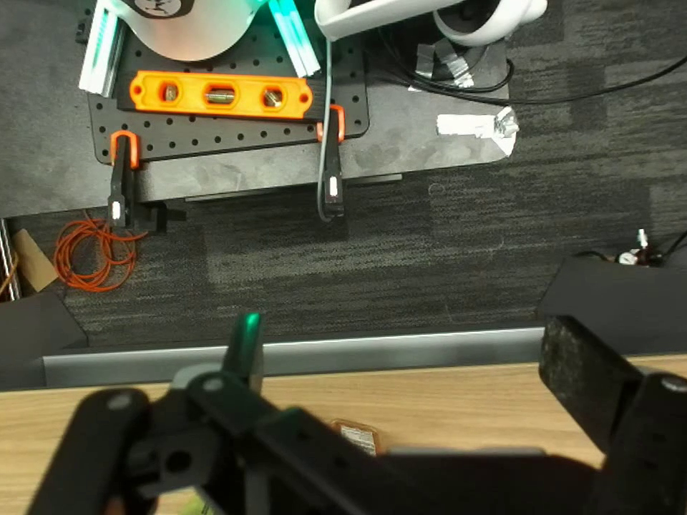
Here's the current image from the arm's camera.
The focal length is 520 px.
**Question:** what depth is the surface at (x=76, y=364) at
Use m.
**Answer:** 1.21 m from the camera.

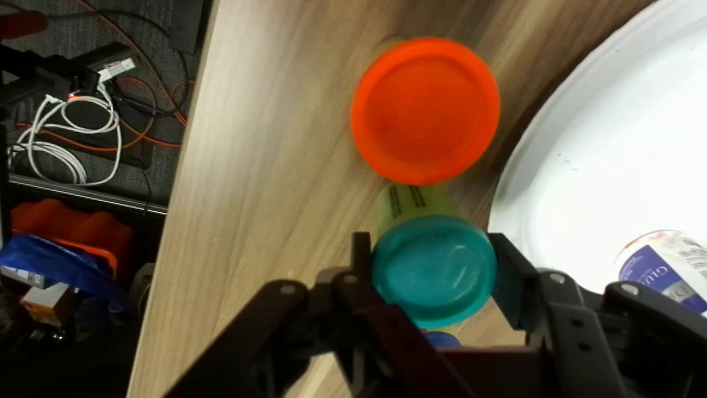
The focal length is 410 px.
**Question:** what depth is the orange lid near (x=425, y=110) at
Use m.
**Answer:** 0.14 m from the camera.

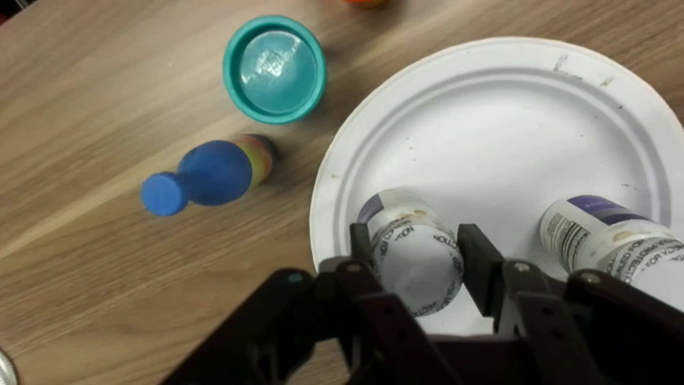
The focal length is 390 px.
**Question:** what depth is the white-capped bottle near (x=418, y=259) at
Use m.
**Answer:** 0.16 m from the camera.

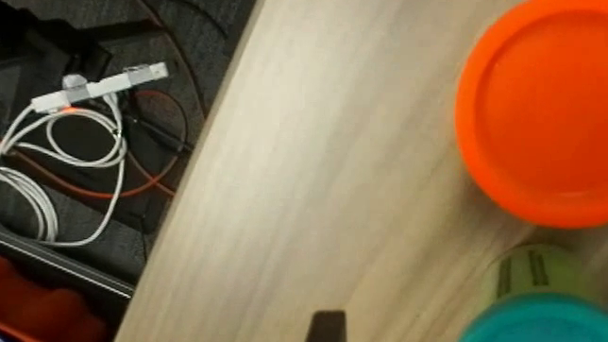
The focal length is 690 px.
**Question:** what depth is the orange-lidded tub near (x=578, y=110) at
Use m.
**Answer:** 0.14 m from the camera.

